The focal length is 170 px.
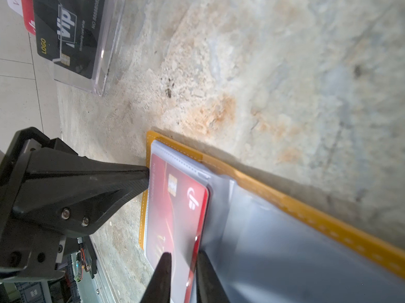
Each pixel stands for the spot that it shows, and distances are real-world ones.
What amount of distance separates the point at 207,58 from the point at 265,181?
0.062m

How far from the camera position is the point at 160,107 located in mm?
122

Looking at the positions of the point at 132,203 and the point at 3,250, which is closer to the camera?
the point at 3,250

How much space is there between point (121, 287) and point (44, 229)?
19.1cm

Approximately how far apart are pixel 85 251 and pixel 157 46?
42.7cm

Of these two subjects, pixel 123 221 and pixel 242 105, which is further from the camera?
pixel 123 221

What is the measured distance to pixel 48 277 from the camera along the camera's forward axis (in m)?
0.106

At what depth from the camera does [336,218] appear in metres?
0.061

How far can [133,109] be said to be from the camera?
0.150 meters

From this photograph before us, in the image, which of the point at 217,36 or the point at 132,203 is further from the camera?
the point at 132,203

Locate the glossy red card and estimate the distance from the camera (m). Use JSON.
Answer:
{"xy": [174, 210], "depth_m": 0.099}

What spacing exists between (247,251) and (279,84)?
2.56 inches

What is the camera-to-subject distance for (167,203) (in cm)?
10.3

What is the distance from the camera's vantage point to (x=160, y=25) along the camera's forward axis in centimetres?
11.3

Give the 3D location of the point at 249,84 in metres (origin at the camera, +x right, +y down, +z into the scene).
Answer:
(0.019, -0.025, 0.077)

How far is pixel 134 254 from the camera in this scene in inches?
7.32

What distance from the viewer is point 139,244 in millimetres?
167

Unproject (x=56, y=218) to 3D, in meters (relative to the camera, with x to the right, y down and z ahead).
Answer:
(-0.097, 0.042, 0.103)
